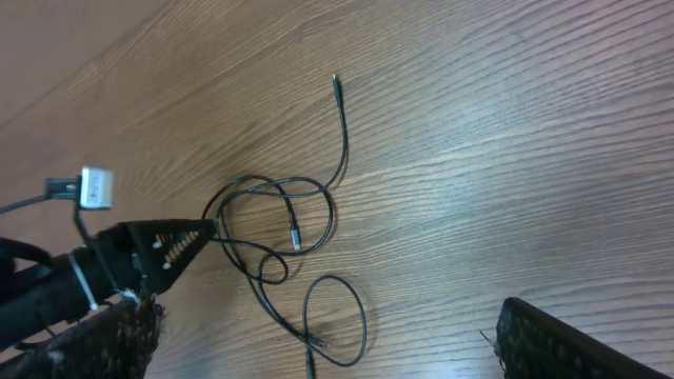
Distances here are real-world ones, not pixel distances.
A straight line from point 630,183 to point 498,217 would be 4.6 inches long.
distance from point 463,202 to point 526,62 is roughly 6.2 inches
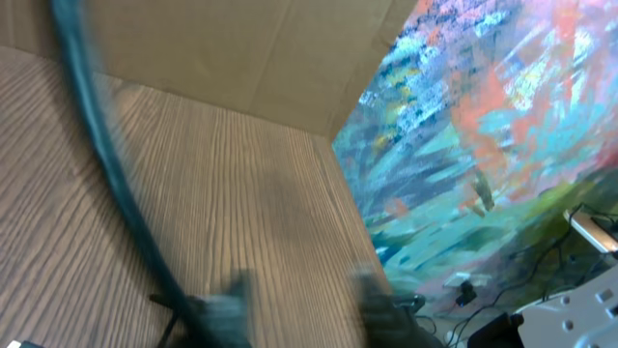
A straight line from point 326,191 to point 438,313 would be 54.4 inches long.
distance from point 507,283 to point 146,136 is roughly 68.1 inches
